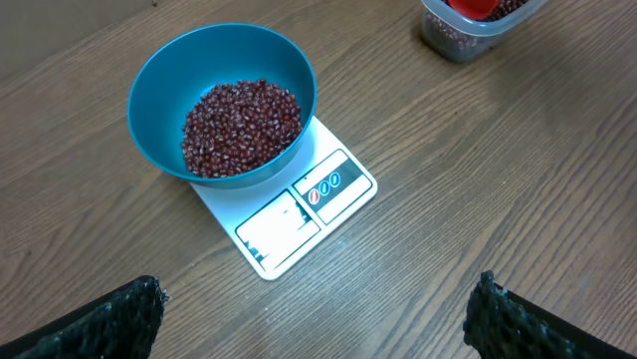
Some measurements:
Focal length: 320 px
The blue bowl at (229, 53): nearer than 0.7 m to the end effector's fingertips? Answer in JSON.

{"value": true}

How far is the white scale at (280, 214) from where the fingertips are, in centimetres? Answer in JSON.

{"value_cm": 23.5}

